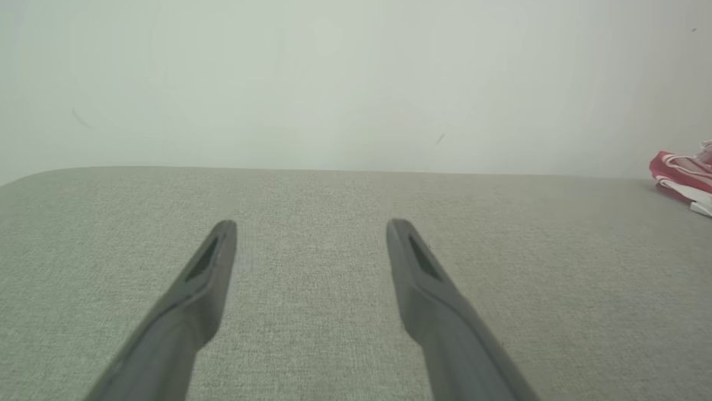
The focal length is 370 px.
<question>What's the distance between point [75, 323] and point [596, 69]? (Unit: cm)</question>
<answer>It comes to 78.6 cm.</answer>
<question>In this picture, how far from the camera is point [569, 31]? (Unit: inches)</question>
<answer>The depth is 24.4 in.</answer>
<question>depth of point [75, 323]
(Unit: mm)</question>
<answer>Point [75, 323] sits about 207 mm away.</answer>
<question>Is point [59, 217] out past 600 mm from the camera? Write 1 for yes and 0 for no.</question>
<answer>0</answer>
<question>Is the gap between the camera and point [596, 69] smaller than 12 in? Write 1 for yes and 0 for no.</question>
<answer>0</answer>
